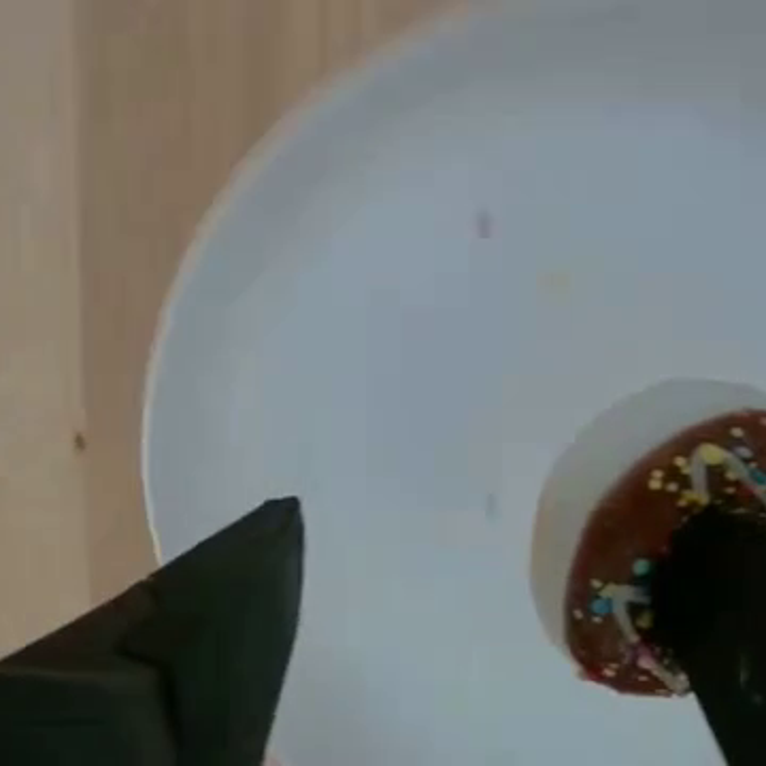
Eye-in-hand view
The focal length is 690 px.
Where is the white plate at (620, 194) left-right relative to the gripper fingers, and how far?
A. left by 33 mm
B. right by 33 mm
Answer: B
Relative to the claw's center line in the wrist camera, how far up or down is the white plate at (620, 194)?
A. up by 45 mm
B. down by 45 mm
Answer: A
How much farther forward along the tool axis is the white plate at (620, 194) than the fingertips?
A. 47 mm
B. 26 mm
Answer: A
